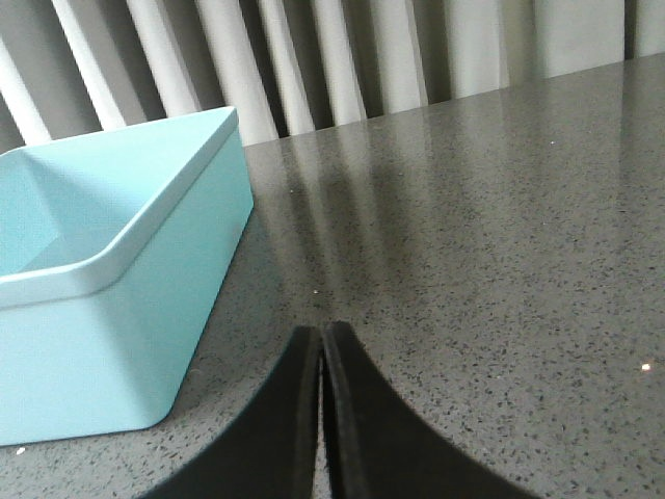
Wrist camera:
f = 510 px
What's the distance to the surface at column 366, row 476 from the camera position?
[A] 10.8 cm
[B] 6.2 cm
[B] 6.2 cm
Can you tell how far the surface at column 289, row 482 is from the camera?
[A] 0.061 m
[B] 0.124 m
[A] 0.061 m
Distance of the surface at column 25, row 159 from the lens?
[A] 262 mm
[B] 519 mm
[B] 519 mm
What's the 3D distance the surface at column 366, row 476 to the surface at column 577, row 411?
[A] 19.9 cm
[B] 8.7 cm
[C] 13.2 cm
[A] 19.9 cm
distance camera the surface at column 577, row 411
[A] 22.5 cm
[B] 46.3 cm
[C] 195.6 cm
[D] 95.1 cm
[A] 22.5 cm
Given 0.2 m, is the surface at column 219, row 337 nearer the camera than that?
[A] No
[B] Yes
[A] No
